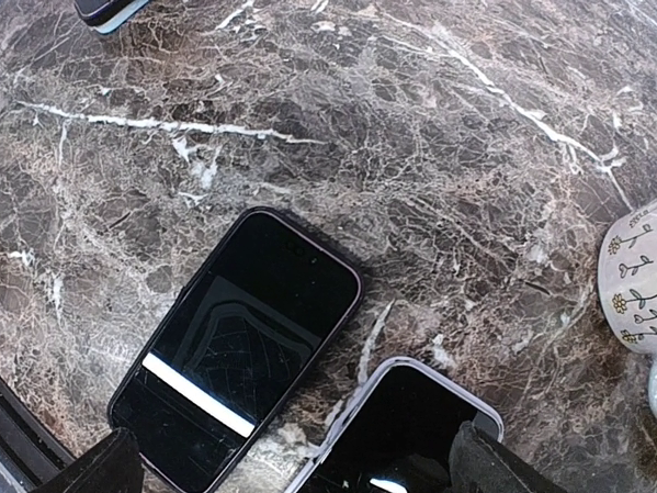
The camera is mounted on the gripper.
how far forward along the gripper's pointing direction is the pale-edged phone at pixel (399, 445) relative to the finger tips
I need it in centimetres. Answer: 4.3 cm
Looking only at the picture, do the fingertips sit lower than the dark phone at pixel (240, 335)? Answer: yes
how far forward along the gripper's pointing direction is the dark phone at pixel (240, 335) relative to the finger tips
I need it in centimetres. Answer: 8.4 cm
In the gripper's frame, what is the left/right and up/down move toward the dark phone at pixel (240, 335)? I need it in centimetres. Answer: 2.7 cm left, then 2.1 cm down
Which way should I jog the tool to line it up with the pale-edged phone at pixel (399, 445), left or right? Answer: right
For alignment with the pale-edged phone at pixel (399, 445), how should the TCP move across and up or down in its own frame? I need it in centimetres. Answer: 4.7 cm right, then 5.5 cm down
